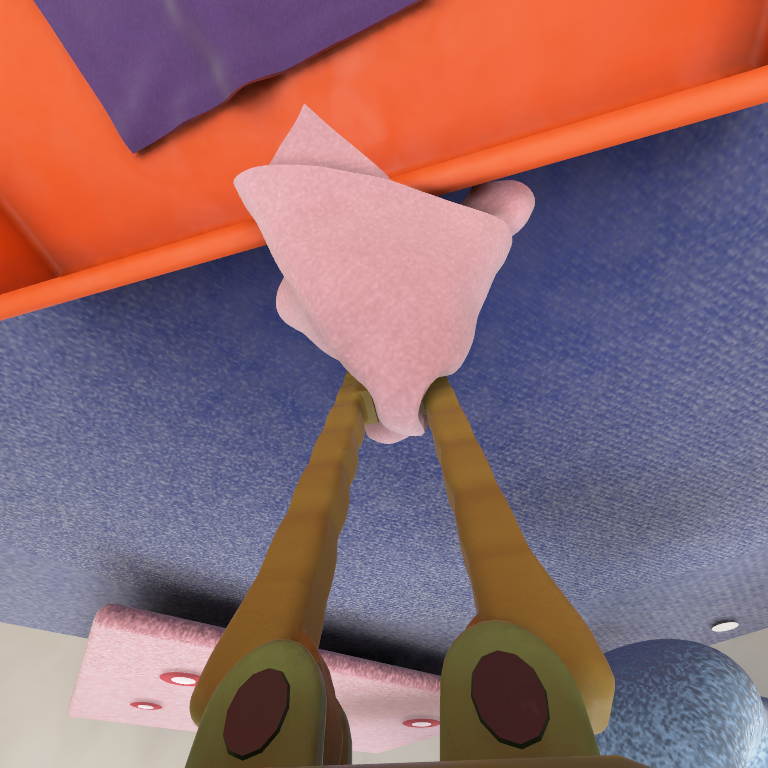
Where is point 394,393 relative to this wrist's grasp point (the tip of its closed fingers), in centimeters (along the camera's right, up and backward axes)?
(-0.2, -1.0, 5.4)

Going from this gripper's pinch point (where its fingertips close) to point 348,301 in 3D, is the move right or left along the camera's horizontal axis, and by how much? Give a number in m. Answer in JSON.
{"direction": "left", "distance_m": 0.019}

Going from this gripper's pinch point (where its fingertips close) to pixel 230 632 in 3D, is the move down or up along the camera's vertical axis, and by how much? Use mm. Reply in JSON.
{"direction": "down", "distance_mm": 52}

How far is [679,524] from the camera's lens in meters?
0.536

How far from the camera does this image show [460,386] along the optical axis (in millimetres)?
380

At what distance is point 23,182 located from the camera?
0.258 meters

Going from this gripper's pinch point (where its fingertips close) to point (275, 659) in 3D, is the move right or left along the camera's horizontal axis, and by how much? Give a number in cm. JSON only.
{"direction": "left", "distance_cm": 2.3}

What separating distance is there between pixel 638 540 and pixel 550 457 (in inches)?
12.16

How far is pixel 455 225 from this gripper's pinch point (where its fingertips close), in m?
0.079

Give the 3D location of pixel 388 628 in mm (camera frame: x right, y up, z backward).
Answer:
(11, -622, -786)

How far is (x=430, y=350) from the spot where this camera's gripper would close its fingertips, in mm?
58

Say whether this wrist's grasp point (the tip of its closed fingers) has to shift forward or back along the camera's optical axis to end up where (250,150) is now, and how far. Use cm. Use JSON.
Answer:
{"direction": "forward", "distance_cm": 7.2}

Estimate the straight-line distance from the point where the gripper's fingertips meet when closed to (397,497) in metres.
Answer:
0.377

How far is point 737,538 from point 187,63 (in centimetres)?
98.7

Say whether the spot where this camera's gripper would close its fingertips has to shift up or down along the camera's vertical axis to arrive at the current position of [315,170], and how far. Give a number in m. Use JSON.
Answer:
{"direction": "up", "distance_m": 0.085}

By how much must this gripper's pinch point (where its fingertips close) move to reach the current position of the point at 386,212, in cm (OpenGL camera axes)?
(-0.4, 6.9, 3.9)

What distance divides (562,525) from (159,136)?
2.357 feet

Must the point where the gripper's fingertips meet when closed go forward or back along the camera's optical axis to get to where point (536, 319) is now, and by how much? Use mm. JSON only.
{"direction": "forward", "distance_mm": 159}

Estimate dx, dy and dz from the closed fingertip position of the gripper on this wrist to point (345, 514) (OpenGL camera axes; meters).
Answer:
(-0.017, -0.045, 0.081)

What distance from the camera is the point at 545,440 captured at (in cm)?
42.9
